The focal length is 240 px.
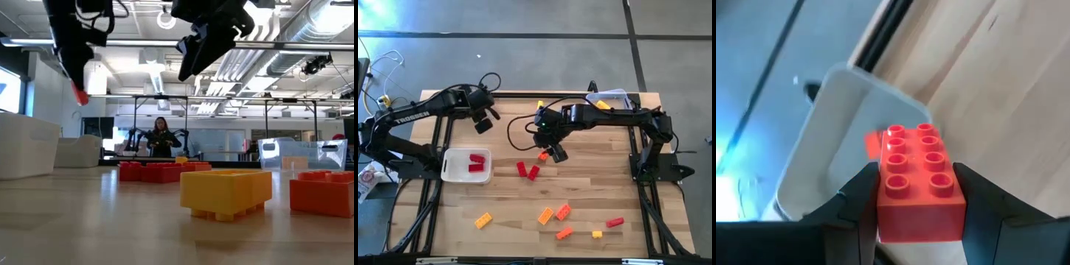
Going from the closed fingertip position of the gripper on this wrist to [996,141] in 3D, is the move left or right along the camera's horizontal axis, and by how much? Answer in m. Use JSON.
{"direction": "right", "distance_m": 0.106}

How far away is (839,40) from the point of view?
4.712 feet

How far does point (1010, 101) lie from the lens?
0.863 ft

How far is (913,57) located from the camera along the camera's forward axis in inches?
12.37

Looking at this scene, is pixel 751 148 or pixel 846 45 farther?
pixel 751 148

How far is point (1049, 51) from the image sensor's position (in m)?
0.249

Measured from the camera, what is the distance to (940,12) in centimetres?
30.0

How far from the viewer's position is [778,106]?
5.357 feet

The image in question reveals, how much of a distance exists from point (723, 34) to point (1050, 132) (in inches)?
95.12

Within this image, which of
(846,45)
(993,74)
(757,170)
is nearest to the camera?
(993,74)

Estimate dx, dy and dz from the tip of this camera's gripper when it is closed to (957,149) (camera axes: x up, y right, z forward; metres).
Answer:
(0.000, 0.066, 0.177)

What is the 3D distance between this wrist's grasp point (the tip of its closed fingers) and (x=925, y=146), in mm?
14

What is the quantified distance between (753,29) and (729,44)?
0.992 ft

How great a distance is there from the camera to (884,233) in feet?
0.286

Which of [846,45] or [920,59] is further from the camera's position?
[846,45]

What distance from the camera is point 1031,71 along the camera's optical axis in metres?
0.255

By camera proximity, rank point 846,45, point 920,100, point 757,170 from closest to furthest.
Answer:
point 920,100 → point 846,45 → point 757,170

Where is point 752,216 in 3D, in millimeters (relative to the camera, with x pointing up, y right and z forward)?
(-616, -1023, 1726)

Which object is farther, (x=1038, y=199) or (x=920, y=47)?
(x=920, y=47)

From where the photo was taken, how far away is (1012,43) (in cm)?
26.4

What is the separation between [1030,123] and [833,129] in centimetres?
24.0

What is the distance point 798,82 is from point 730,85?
73.4 centimetres

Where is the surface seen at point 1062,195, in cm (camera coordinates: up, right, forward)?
(-6.4, 17.3, 23.9)

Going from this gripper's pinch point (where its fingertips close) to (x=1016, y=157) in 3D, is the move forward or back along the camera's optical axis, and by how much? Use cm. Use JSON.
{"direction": "forward", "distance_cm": 14.9}

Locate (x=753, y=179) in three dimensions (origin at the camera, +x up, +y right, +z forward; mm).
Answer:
(-342, -1020, 1735)

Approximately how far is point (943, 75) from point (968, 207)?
0.782 ft
